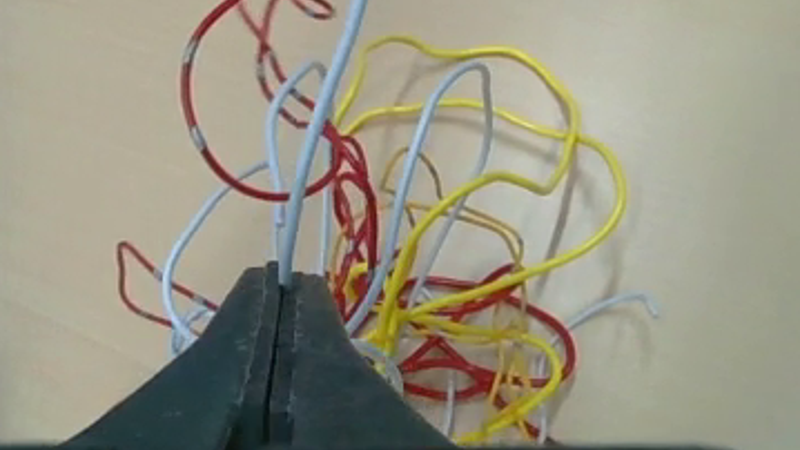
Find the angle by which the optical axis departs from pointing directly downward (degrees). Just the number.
21

